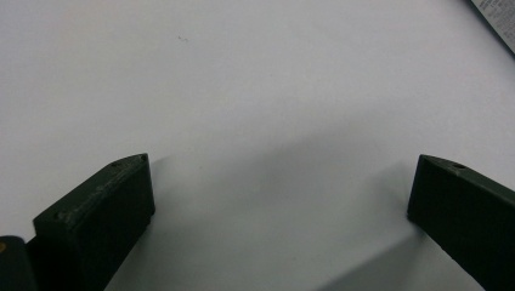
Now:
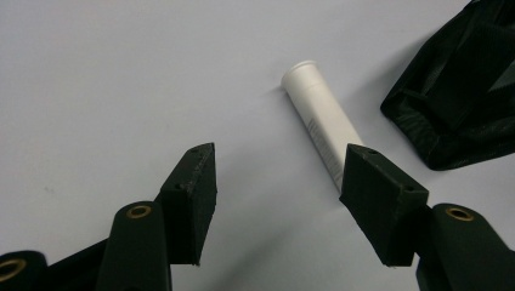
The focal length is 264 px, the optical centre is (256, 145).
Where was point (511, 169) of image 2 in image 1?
out of view
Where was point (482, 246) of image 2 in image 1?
on the gripper
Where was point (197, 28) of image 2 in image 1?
out of view
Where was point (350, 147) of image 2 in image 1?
on the gripper
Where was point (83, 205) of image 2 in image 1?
[214, 57]
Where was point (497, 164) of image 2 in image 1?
out of view
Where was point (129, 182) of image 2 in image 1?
[264, 41]
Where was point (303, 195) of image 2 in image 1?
[476, 74]
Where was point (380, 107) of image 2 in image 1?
out of view
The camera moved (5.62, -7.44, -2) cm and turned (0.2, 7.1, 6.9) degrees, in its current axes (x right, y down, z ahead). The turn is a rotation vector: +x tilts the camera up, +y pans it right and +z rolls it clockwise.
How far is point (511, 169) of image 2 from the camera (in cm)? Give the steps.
Match in image 1: out of view, so can't triangulate
Depth by eye: about 16.6 cm
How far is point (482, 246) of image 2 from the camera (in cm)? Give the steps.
Match in image 1: it moves with the camera, so can't triangulate
Depth by eye: about 5.6 cm
